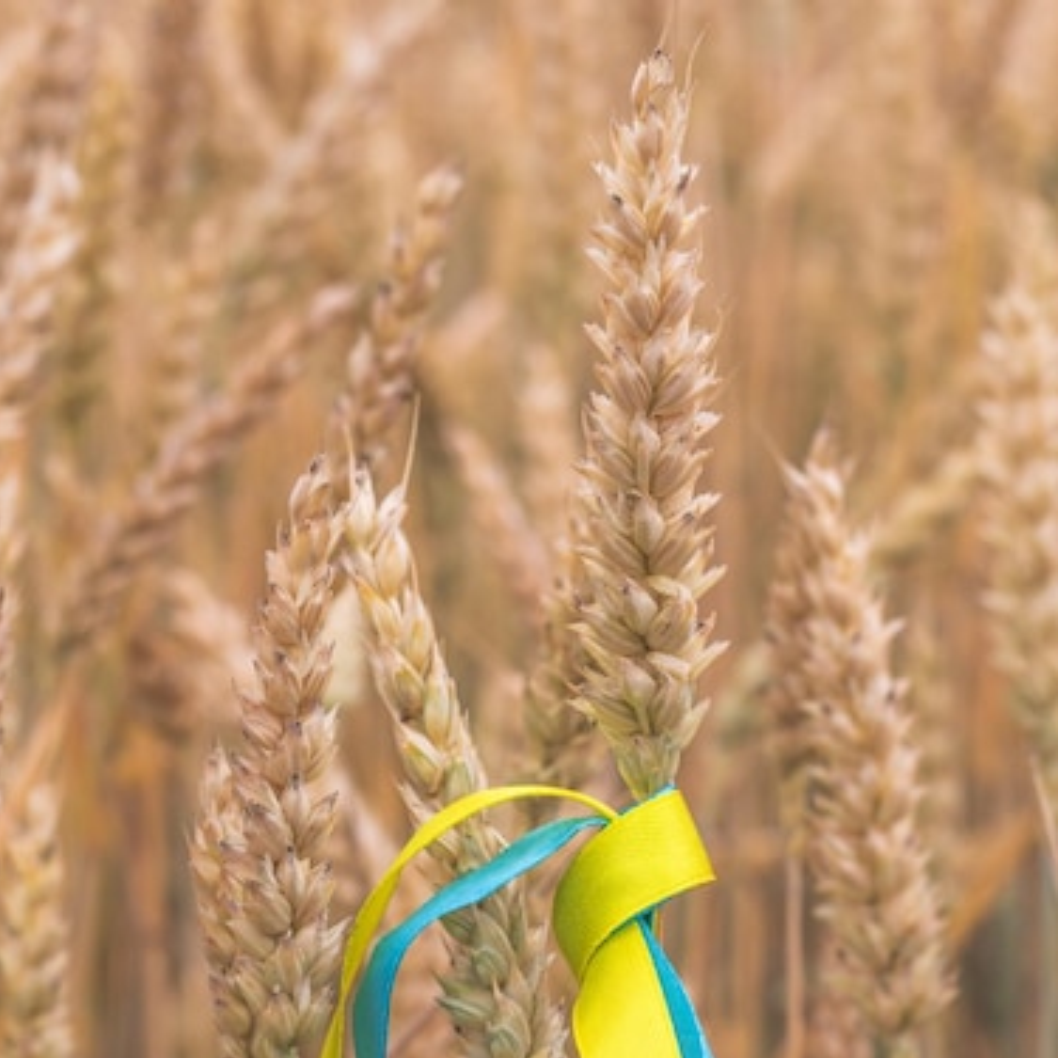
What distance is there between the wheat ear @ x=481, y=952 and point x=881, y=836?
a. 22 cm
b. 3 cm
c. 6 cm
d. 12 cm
d
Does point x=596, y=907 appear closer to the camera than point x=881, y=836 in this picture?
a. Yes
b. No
a
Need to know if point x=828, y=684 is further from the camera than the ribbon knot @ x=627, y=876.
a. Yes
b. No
a
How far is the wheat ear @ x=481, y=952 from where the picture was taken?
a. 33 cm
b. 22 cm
a
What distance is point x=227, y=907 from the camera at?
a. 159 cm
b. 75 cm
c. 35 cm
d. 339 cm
c
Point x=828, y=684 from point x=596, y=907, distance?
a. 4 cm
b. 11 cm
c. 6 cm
b
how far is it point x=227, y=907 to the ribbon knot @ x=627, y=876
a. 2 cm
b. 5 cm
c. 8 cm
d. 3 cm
b
